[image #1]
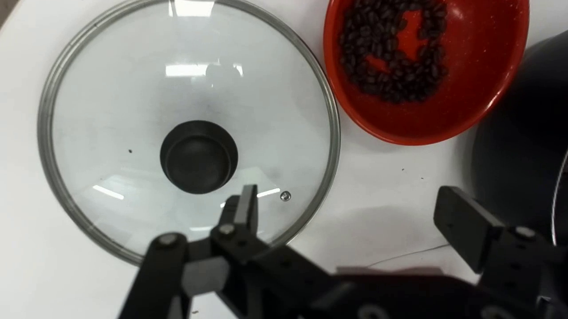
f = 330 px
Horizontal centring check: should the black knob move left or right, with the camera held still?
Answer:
right
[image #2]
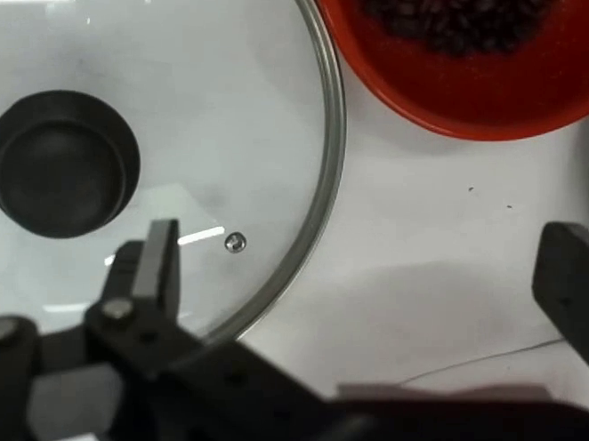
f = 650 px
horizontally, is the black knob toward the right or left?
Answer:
left
